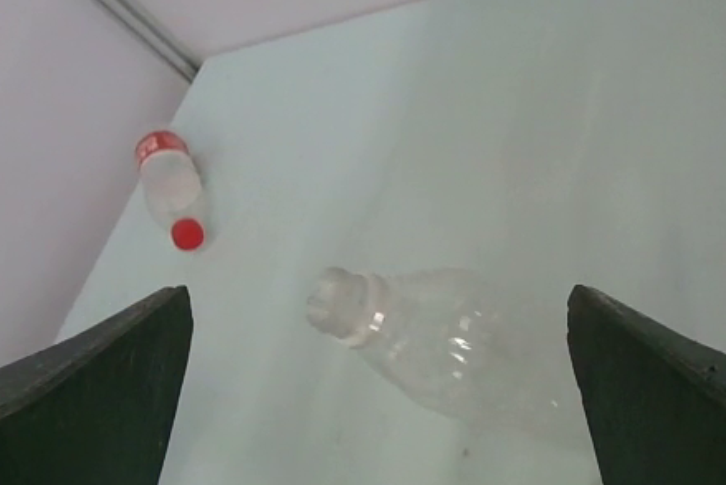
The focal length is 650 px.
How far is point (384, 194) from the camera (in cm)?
57.8
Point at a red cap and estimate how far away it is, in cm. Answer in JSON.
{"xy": [186, 232], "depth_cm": 66.3}
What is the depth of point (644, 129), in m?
0.459
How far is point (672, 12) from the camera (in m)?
0.499
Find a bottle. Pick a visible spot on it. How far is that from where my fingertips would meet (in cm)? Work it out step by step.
Where the fingertips would meet: pixel (377, 302), depth ~ 14.9 cm
Bottle: pixel (171, 184), depth ~ 73.6 cm
Ahead = object depth - fingertip depth = 73.6 - 14.9 = 58.7 cm
Right of the fingertips ~ -24.0 cm
Down from the fingertips ~ -6.8 cm
Total distance = sqrt(ahead**2 + right**2 + down**2) = sqrt(58.7**2 + (-24.0)**2 + (-6.8)**2) = 63.8 cm
